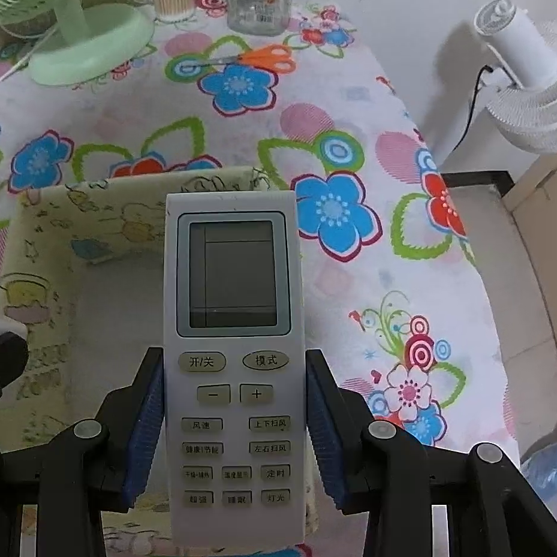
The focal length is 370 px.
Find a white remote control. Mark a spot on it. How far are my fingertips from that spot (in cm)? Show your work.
Where the fingertips would meet: pixel (237, 367), depth ≈ 12.9 cm
White remote control: pixel (235, 433), depth ≈ 10.2 cm
Ahead = object depth − fingertip depth = 10.2 − 12.9 = -2.7 cm
Right of the fingertips ≈ -0.1 cm
Down from the fingertips ≈ 1.3 cm
Distance = √(ahead² + right² + down²) = √((-2.7)² + (-0.1)² + 1.3²) = 3.0 cm
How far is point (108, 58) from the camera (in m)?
0.37
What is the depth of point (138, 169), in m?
0.32
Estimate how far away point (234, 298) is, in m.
0.11
